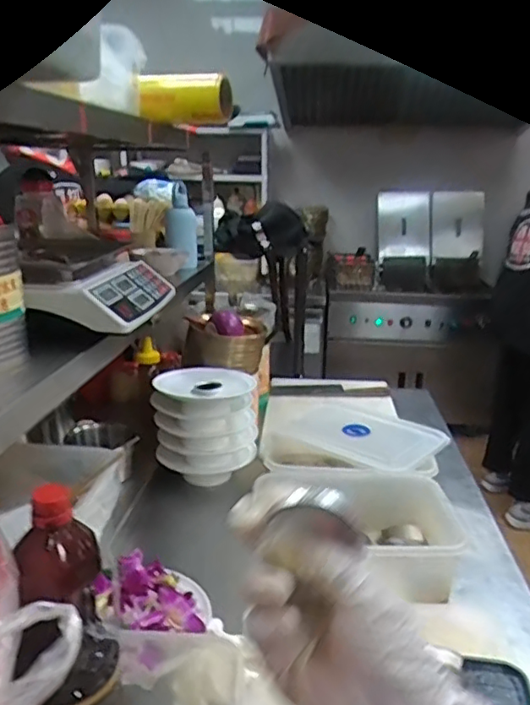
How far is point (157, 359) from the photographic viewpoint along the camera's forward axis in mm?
1421

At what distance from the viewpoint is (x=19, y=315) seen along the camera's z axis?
0.775 m

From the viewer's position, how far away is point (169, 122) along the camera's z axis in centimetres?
125.0

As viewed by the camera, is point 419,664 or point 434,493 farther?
point 434,493

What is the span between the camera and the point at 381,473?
1.038m

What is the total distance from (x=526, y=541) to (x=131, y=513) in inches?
78.35

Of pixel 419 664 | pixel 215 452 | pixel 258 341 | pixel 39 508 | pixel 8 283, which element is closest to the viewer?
pixel 419 664

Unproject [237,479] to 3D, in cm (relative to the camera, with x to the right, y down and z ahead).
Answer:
(-5.9, 26.7, 127.7)

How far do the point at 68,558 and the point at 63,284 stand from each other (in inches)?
18.13

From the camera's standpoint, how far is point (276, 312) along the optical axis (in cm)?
217.4

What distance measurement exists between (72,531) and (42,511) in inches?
1.55

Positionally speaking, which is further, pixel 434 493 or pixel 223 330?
pixel 223 330

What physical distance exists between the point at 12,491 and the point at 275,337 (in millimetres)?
1233

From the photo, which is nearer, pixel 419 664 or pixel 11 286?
pixel 419 664

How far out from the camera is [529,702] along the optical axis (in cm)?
69.5

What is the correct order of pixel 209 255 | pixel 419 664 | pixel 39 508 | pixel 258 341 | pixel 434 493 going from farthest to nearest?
pixel 209 255, pixel 258 341, pixel 434 493, pixel 39 508, pixel 419 664

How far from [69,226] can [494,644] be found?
1.172 meters

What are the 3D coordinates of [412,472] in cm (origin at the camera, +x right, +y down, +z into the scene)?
(25.7, 20.9, 105.3)

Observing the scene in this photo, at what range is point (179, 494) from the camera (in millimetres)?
1192

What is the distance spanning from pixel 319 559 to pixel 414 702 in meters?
0.074

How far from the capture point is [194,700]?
27.41 inches

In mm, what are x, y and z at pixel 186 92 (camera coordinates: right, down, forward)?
(-151, -500, 1160)

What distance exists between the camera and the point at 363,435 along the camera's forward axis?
1.234 meters
